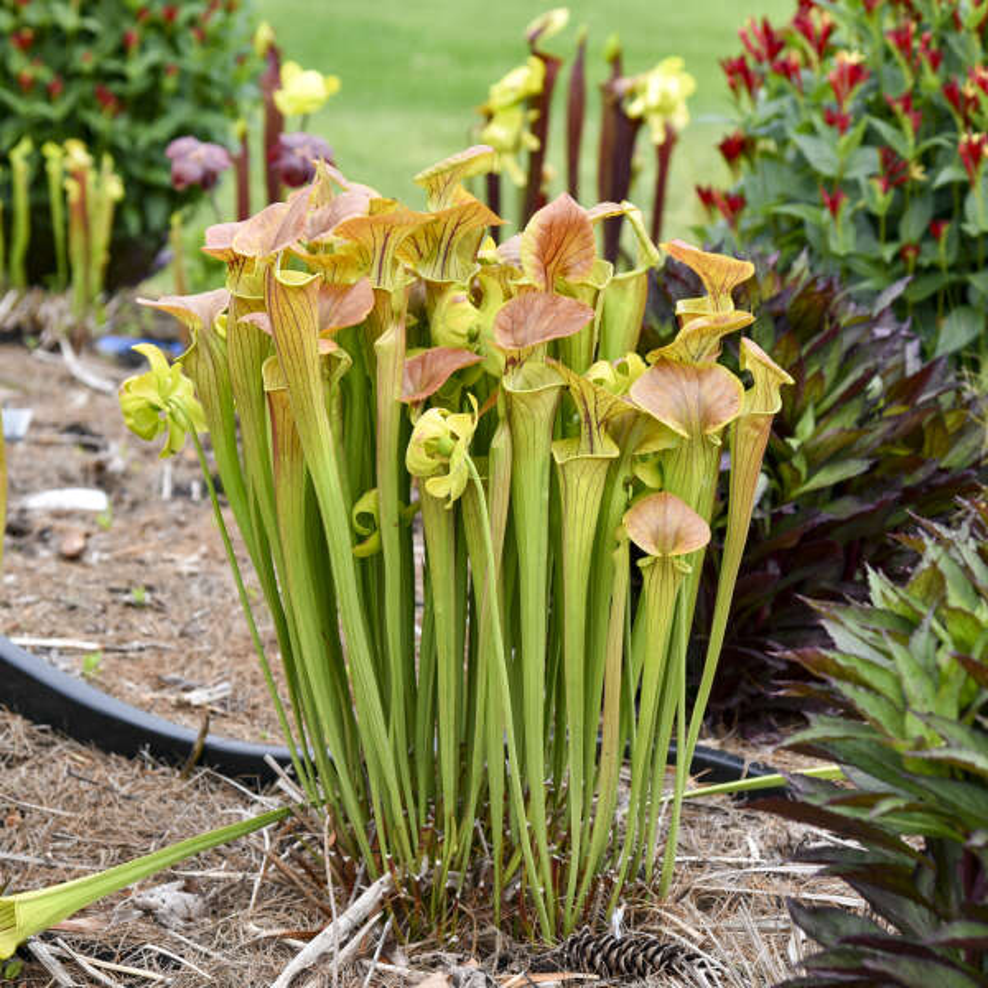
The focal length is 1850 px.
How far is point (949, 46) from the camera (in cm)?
204.5
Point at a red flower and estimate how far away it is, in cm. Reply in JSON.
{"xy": [196, 163], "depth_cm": 232.9}
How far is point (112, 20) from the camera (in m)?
2.95
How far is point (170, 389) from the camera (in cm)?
121.7
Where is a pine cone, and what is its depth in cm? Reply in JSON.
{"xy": [628, 955], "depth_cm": 121.7}
